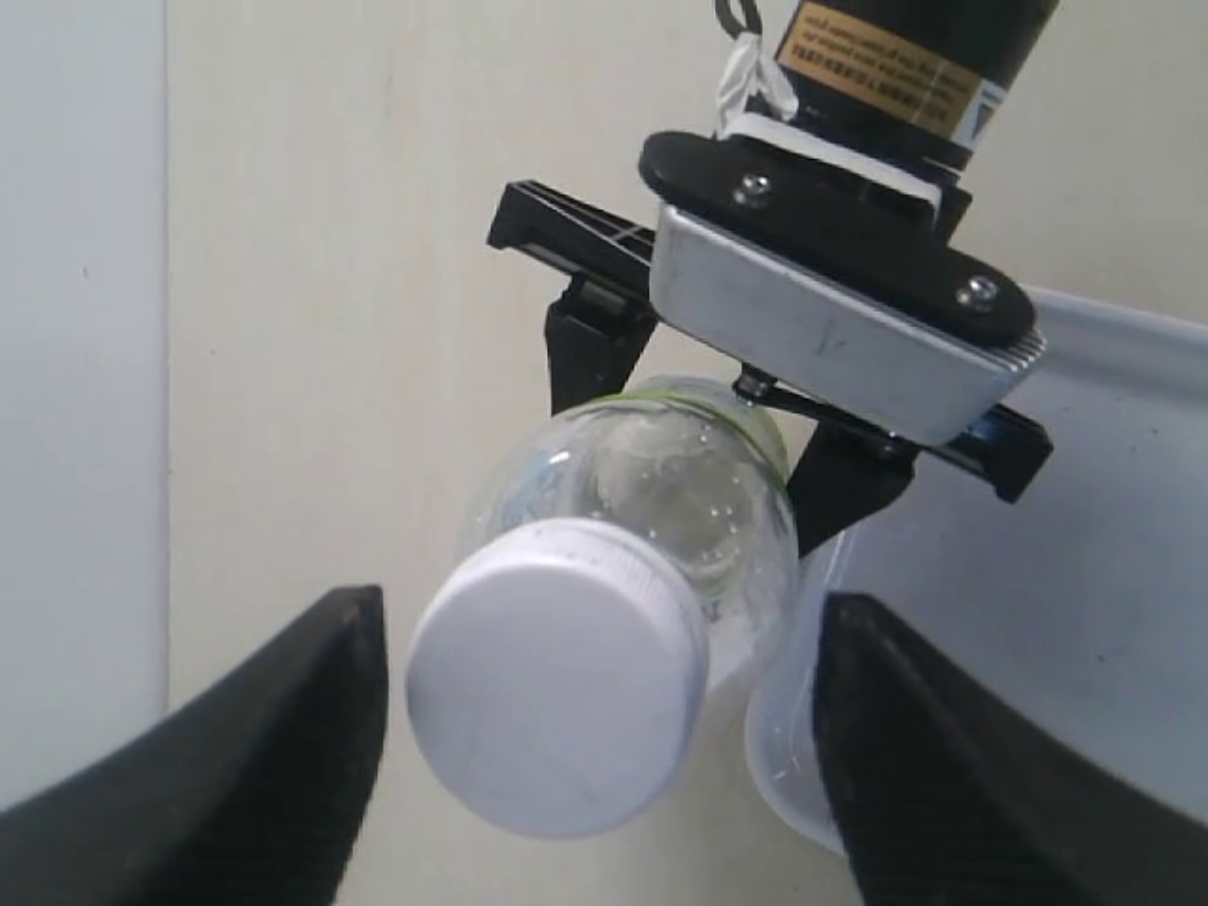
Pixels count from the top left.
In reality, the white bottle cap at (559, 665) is 34 millimetres wide.
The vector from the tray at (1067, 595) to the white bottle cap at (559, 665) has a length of 245 millimetres.
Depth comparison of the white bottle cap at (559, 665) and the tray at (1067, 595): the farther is the tray.
